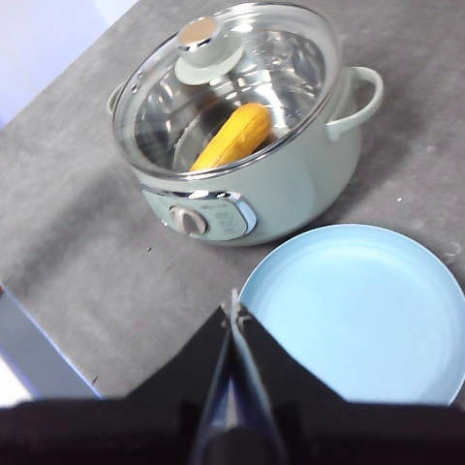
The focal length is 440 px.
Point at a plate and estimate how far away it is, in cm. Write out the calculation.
Location: (361, 304)
Edges: (284, 243), (461, 384)
Size in the image = √((461 - 284)² + (384 - 243)²) = 226 px
Real size ≈ 19.0 cm
Distance from the camera = focal length · real size / size in the image = 440 · 19.0 / 226 = 37.0 cm
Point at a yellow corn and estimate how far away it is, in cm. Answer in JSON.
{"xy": [247, 128], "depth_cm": 46.5}
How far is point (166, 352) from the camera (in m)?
0.444
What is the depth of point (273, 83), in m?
0.509
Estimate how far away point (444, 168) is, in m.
0.448
